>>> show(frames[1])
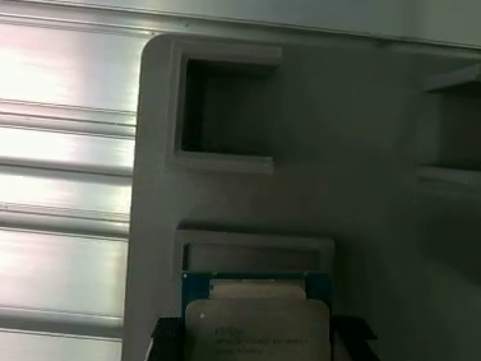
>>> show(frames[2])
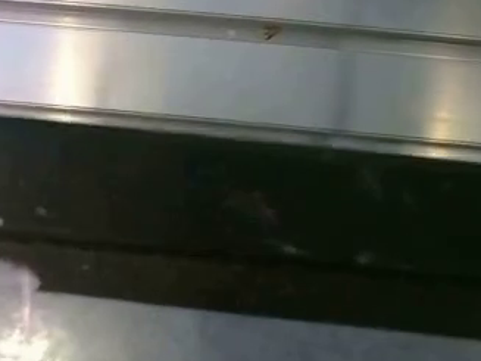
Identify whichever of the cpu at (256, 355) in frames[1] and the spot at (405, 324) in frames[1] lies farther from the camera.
The spot at (405, 324) in frames[1]
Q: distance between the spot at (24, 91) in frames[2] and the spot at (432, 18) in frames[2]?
16 cm
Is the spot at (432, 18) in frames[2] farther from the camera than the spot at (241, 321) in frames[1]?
Yes
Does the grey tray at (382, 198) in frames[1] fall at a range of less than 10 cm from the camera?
No
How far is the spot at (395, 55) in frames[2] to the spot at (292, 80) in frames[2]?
4 cm
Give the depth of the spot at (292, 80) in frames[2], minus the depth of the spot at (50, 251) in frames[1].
3 cm
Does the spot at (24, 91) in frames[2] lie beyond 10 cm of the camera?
Yes
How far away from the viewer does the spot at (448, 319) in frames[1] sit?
20 cm
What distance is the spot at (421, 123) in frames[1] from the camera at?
19 cm
